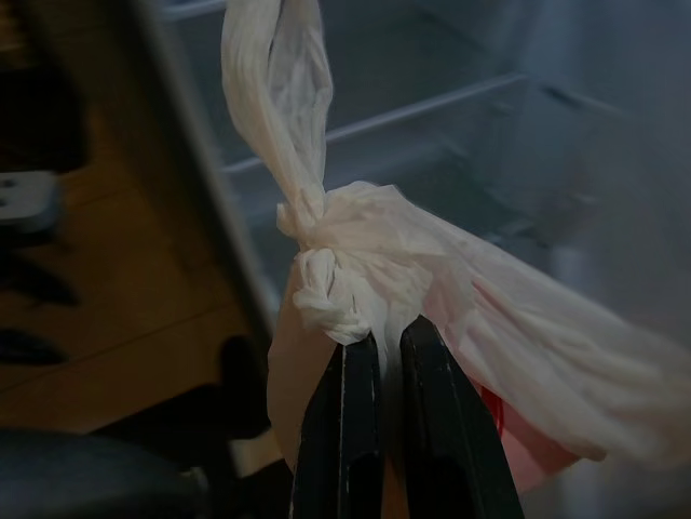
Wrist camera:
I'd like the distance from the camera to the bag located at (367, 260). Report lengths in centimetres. 10.7
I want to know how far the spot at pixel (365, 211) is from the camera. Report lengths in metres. 0.115
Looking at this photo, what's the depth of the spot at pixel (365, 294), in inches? 3.7
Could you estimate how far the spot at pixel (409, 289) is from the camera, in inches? 3.9
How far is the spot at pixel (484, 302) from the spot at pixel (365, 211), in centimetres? 4.5
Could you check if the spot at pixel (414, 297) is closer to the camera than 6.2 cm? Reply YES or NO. NO.
